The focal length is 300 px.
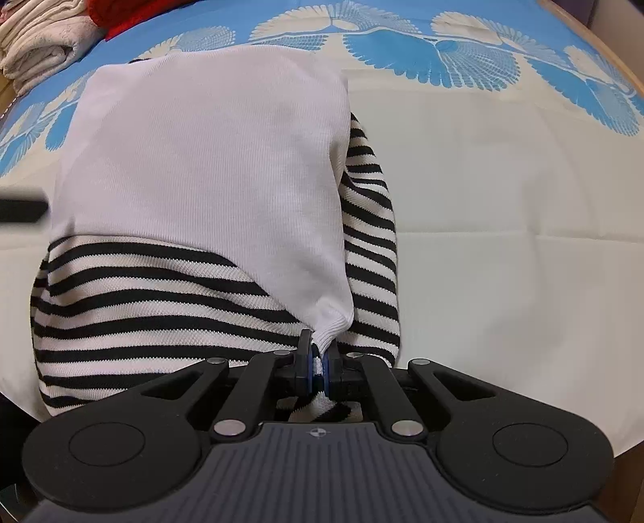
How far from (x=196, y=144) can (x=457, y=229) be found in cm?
19.4

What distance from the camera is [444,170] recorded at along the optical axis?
234mm

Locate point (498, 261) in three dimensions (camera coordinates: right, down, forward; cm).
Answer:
(13.3, -0.6, 19.8)

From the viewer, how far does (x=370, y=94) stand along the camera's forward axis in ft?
0.92

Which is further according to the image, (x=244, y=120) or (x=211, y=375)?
(x=244, y=120)

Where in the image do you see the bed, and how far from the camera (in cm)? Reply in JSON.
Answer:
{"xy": [503, 193], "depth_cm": 22.0}

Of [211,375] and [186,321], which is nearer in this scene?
[211,375]

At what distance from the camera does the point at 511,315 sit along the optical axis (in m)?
0.18

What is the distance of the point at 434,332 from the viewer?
7.29 inches

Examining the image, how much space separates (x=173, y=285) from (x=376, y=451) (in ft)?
0.42

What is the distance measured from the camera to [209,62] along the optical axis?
0.17 meters

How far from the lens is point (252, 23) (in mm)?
409

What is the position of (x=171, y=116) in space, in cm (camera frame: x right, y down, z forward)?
(-10.2, -10.5, 16.9)

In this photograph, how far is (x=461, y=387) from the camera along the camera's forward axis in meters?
0.08

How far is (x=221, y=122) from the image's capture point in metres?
0.17

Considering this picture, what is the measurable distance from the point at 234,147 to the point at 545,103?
39.0 cm

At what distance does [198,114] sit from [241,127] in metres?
0.04

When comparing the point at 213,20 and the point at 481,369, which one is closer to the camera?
the point at 481,369
